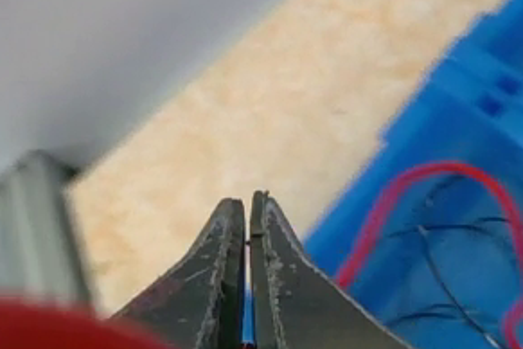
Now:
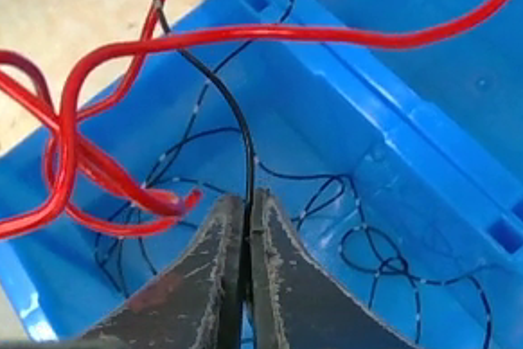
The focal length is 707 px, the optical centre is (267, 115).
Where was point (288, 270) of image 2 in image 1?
on the gripper
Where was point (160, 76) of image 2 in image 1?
[390, 176]
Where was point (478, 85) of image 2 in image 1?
out of view
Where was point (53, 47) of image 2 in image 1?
[269, 148]
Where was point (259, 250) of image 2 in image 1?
on the gripper
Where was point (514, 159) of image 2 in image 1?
out of view
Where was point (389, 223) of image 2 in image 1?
out of view
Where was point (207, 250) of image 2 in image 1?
on the gripper
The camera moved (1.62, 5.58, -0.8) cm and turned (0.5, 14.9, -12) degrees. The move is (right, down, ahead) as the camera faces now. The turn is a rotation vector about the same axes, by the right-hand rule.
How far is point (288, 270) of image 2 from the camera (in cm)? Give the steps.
Match in image 1: it moves with the camera, so can't triangulate
Estimated depth ≈ 10.1 cm
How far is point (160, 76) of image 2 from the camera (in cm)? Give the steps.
Match in image 1: (390, 176)
Lens distortion: small
Corrected for the turn = (390, 176) rotated by (-0.5, -14.9, 12) degrees = (190, 187)
Disparity in y = 187 − 76 = 111 px
Pixels from centre = 187 − 115 = 72 px
Depth = (focal length × move down − pixels from centre × move ahead) / disparity = (707 × 5.58 − 72 × (-0.8)) / 111 = (3945.06 − (-57.6)) / 111 = 4002.66 / 111 = 36.1 cm
